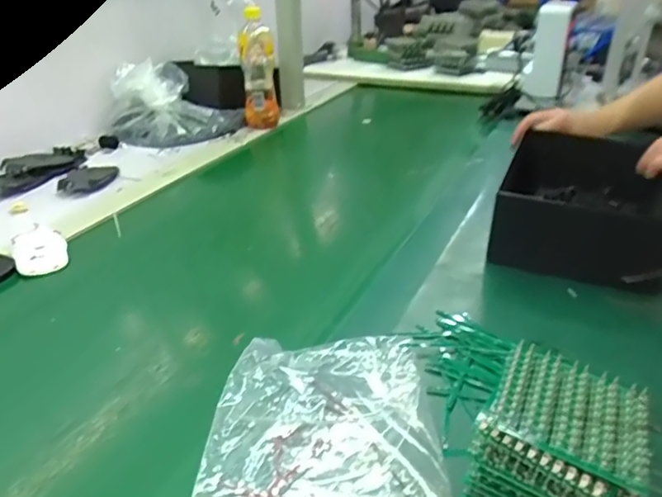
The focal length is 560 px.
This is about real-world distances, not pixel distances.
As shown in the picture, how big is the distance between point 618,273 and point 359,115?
1111mm

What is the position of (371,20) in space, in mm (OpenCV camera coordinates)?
(114, -652, 1606)

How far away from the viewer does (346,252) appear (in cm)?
135.6

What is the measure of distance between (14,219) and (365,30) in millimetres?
1174

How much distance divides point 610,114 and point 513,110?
0.235 meters

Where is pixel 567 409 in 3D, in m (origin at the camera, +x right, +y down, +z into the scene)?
(0.144, 0.098, 0.343)

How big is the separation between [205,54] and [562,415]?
1047 mm

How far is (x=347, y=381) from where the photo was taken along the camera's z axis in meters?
0.458

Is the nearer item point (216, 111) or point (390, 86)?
point (216, 111)

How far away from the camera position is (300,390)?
453mm

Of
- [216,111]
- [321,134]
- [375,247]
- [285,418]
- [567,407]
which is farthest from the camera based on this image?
[321,134]

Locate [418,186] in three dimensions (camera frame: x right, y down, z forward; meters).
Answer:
(0.195, -0.138, 1.248)

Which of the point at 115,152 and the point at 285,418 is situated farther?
the point at 115,152

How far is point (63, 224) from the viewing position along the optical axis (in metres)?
0.769

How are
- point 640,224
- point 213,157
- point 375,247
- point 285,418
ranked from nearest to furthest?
point 285,418
point 640,224
point 213,157
point 375,247

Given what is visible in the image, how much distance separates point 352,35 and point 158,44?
0.614 meters

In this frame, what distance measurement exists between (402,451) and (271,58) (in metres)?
0.885

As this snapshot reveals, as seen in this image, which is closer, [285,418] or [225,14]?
[285,418]

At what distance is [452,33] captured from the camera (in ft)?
5.064

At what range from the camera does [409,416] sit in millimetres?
431

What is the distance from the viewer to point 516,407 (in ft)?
1.110

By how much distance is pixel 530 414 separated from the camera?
1.105 ft

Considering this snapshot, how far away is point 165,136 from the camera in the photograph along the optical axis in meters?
1.038
